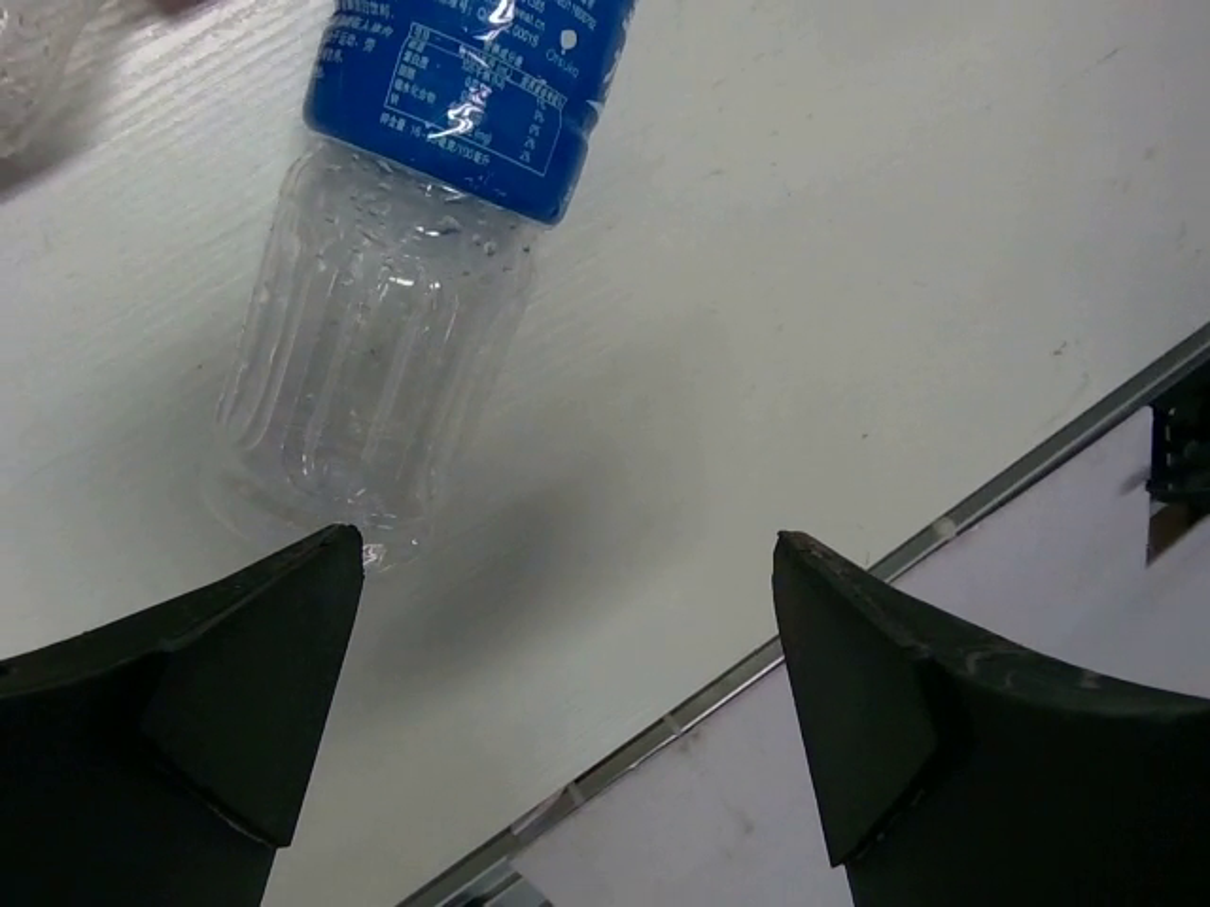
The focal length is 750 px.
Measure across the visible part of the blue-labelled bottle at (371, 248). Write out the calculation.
Actual size ≈ 7.3 cm
Endpoints: (277, 221), (526, 294)
Size in the image = √((526 − 277)² + (294 − 221)²) = 259 px
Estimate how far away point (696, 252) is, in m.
0.250
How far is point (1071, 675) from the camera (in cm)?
7.7
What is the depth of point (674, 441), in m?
0.276
